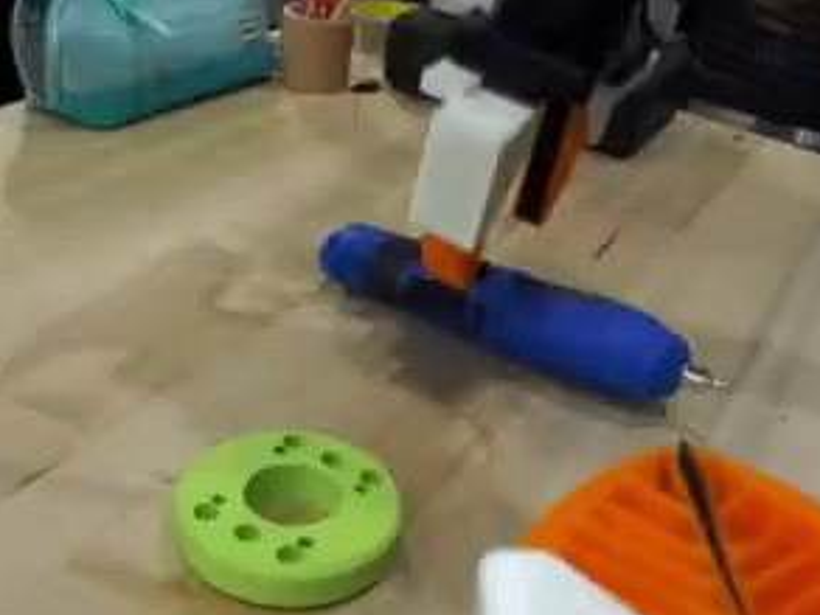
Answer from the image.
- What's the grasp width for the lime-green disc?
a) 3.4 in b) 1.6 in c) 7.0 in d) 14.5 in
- a) 3.4 in
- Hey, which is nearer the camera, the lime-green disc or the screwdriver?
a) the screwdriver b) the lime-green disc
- b) the lime-green disc
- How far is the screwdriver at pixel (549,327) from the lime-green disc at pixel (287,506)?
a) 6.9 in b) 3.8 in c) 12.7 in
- a) 6.9 in
